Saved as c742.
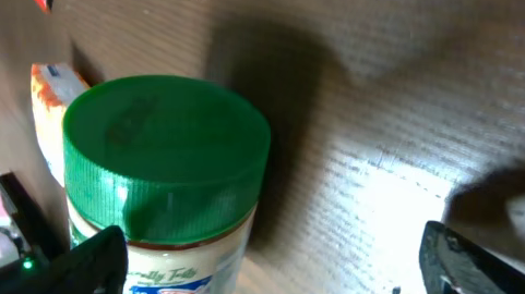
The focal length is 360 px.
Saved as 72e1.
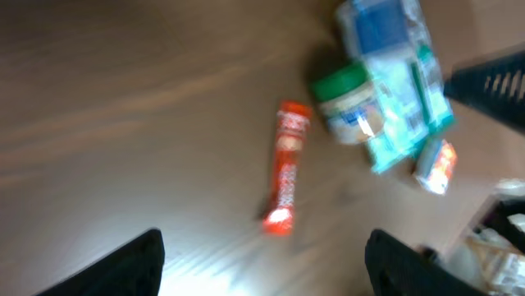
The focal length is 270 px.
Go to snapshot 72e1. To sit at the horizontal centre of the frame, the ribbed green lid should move left.
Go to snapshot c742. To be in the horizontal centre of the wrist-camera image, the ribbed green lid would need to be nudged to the right.
